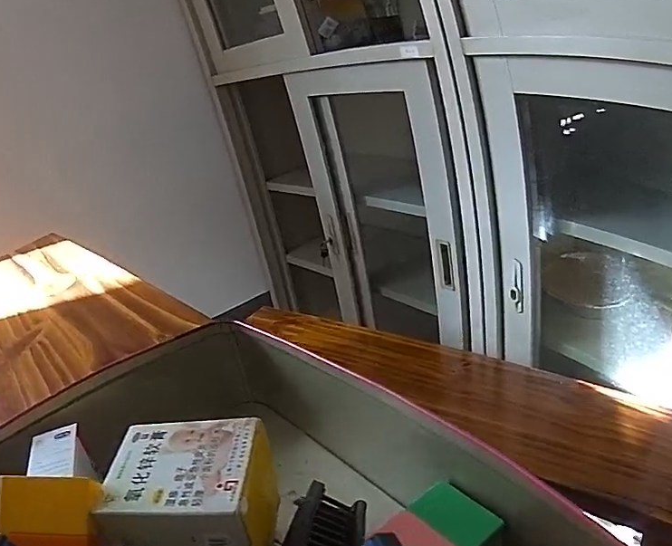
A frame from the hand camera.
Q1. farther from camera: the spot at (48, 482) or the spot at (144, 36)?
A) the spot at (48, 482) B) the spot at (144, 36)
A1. B

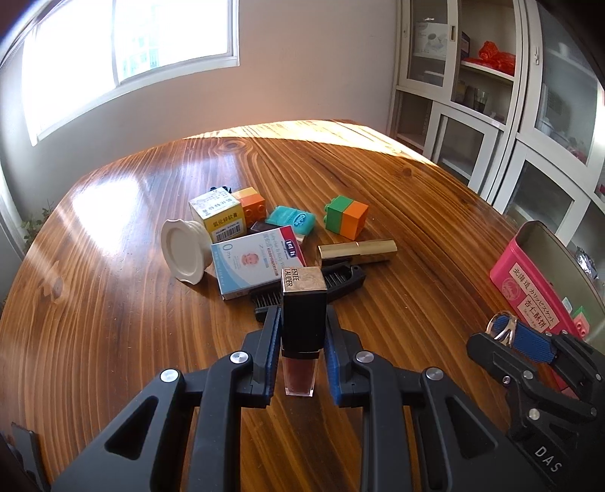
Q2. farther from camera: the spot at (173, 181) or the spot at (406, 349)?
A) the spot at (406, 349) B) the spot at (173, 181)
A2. B

